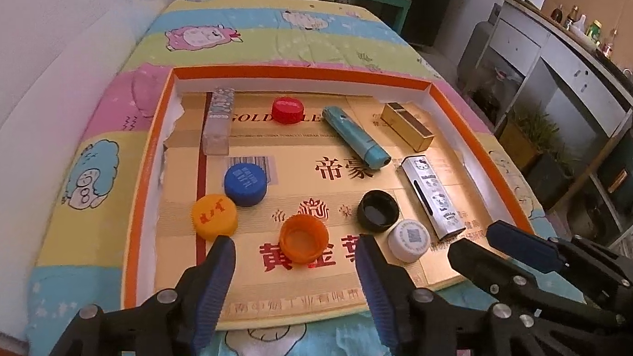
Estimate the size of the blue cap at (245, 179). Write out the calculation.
Real span ≈ 3.0 cm
Edges: (245, 163), (245, 206)
Span in the image = 206 − 163 = 43 px
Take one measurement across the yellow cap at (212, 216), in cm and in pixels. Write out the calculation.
Real span ≈ 2.9 cm
Edges: (192, 222), (236, 210)
Span in the image = √((236 − 192)² + (222 − 210)²) = 46 px
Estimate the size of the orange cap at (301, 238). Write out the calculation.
Real span ≈ 3.1 cm
Edges: (285, 255), (320, 221)
Span in the image = √((320 − 285)² + (255 − 221)²) = 49 px
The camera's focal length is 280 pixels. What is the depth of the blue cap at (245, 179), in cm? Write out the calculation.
Distance from the camera = focal length × real span ÷ span in the image = 280 × 3.0 ÷ 43 = 19.5 cm
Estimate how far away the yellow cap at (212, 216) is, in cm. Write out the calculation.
Distance from the camera = focal length × real span ÷ span in the image = 280 × 2.9 ÷ 46 = 17.7 cm
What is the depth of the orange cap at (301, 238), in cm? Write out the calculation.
Distance from the camera = focal length × real span ÷ span in the image = 280 × 3.1 ÷ 49 = 17.7 cm
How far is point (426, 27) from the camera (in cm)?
187.6
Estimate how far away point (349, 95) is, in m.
0.308
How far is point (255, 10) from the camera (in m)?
0.495
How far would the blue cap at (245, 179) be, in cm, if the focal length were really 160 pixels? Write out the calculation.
Distance from the camera = focal length × real span ÷ span in the image = 160 × 3.0 ÷ 43 = 11.2 cm
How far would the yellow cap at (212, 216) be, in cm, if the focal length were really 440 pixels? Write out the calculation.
Distance from the camera = focal length × real span ÷ span in the image = 440 × 2.9 ÷ 46 = 27.7 cm
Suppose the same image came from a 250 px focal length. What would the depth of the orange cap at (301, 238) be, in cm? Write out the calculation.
Distance from the camera = focal length × real span ÷ span in the image = 250 × 3.1 ÷ 49 = 15.8 cm
